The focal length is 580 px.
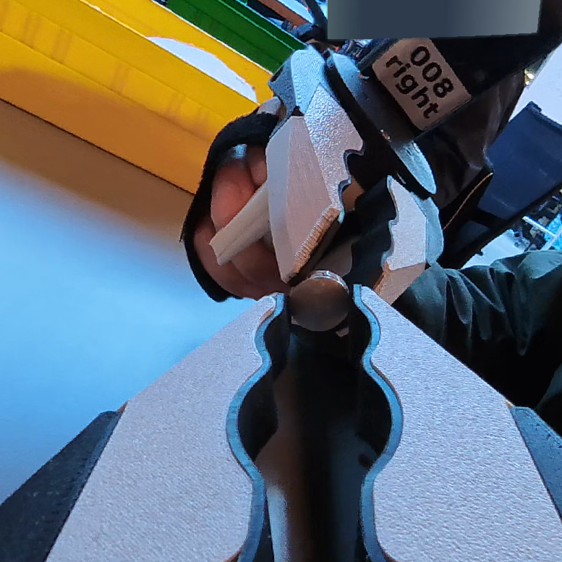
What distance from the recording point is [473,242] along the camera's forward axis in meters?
1.28

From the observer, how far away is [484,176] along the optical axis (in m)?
1.28

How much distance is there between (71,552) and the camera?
0.232 feet

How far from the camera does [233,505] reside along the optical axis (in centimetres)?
7.6

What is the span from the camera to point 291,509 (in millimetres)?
279

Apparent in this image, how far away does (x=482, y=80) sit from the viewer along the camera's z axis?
0.838 feet
